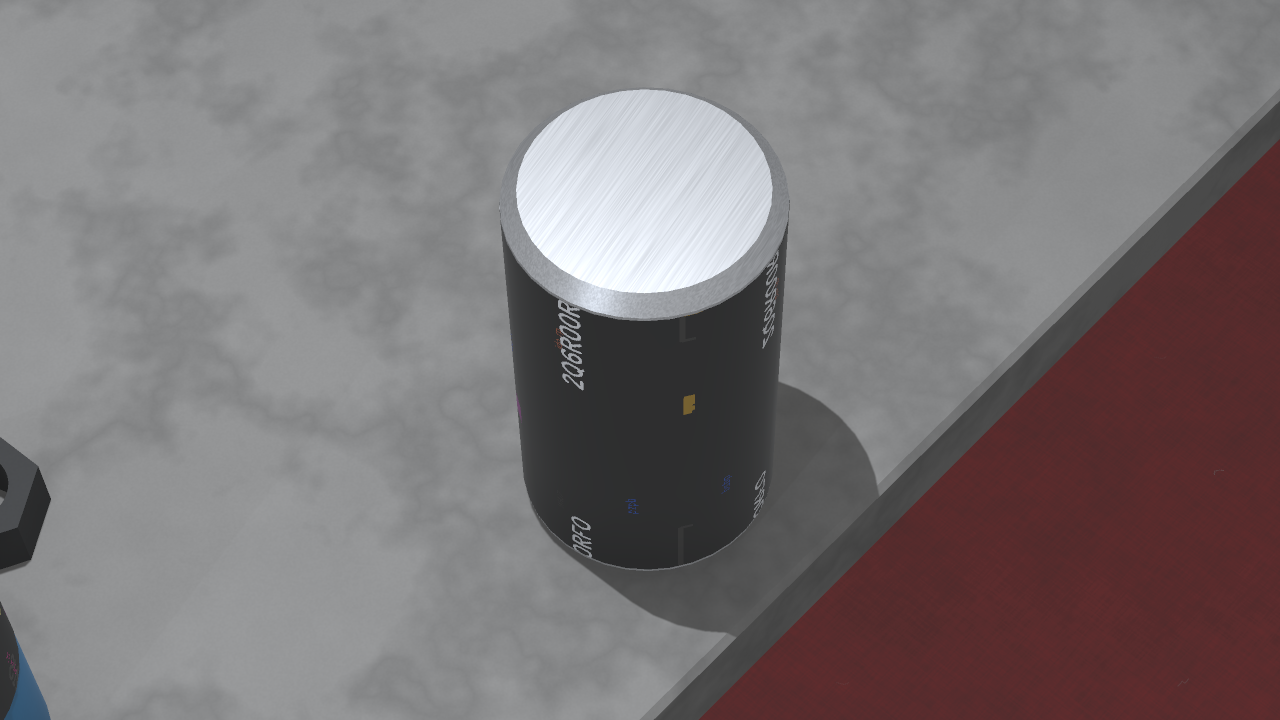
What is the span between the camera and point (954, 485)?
1.67m

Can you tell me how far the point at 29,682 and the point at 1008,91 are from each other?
0.33 metres

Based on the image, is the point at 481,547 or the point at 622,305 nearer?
the point at 622,305

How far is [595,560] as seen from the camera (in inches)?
26.11

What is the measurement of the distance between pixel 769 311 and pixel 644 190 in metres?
0.04

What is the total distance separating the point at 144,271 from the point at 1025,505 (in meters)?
1.02

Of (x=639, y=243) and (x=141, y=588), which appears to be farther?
(x=141, y=588)

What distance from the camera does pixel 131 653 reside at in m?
0.65

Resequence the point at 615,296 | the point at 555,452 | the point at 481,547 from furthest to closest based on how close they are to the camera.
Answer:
the point at 481,547 > the point at 555,452 > the point at 615,296

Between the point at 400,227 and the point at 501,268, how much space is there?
0.106 feet

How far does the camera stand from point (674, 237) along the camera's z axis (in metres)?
0.57

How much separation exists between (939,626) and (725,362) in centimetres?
104.9

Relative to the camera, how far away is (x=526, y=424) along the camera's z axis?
0.64 m

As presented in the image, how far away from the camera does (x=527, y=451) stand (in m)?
0.65

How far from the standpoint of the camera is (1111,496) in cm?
166.4

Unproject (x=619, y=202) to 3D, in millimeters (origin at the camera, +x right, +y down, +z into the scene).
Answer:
(-5, -35, 580)

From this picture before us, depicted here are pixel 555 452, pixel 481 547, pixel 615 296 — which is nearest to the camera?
pixel 615 296

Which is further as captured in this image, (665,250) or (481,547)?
(481,547)

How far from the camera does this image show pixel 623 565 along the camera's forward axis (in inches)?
26.00

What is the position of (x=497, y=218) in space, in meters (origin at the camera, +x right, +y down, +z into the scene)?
(-0.040, -0.040, 0.730)

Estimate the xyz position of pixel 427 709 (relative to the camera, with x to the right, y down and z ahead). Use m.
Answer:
(-0.053, 0.088, 0.645)

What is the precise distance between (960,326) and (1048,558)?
0.96 metres

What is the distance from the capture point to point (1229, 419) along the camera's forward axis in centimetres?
169.6
